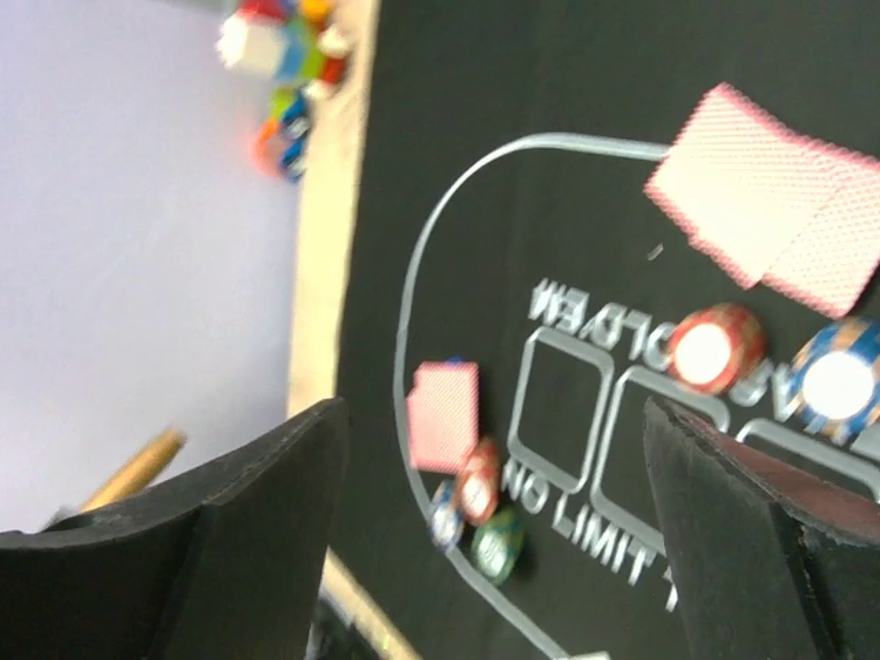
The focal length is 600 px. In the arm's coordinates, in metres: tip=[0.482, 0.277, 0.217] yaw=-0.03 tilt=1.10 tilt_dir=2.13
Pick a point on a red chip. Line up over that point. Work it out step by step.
Red chip: at (717, 347)
Spot straight below the gripper: (793, 399)
Offset right in the picture ≈ -0.035 m
Offset up in the picture ≈ 0.024 m
Picture right, in the arm's axes = (cos(yaw), sin(yaw)) = (cos(-0.03), sin(-0.03)) = (1.000, -0.030)
Picture up, in the arm's axes = (-sin(yaw), cos(yaw)) = (0.030, 1.000)
Move = offset right × picture right + offset up × picture up = -0.035 × (1.000, -0.030) + 0.024 × (0.030, 1.000) = (-0.034, 0.025) m
Goal = tip + move = (0.482, 0.277) + (-0.034, 0.025) = (0.448, 0.302) m
Length of the move = √((-0.034)² + 0.025²) = 0.042 m
Lined up to begin with (within 0.02 m)? 0.042 ≥ 0.02, so no
